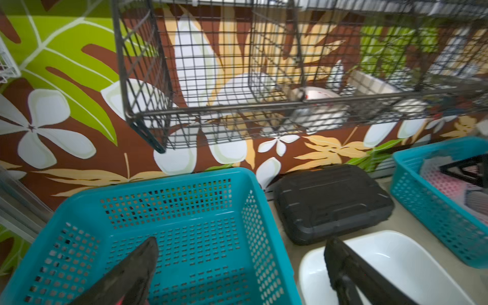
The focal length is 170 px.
the black case major axis length: 24.7 cm
the black case z distance from camera: 36.3 cm
